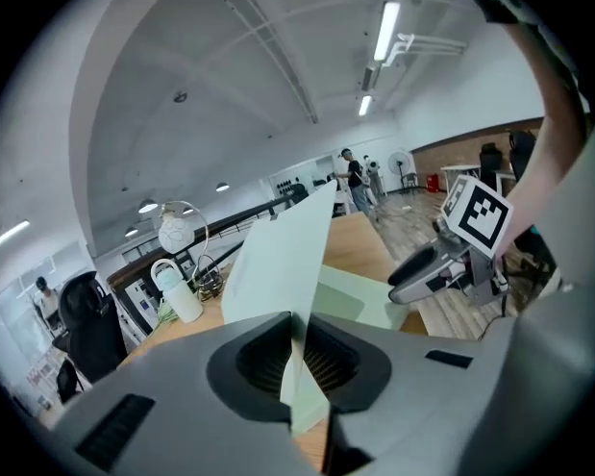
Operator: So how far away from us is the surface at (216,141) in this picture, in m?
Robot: Approx. 3.626 metres.
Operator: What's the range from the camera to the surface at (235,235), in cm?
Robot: Approx. 757.4 centimetres.
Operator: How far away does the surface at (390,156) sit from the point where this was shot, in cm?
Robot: Approx. 452.9 centimetres.
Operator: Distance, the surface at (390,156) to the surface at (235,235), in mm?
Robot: Approx. 8072 millimetres.
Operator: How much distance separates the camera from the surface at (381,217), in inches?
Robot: Approx. 117.9 inches.
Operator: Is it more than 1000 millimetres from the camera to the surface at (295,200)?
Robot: Yes.
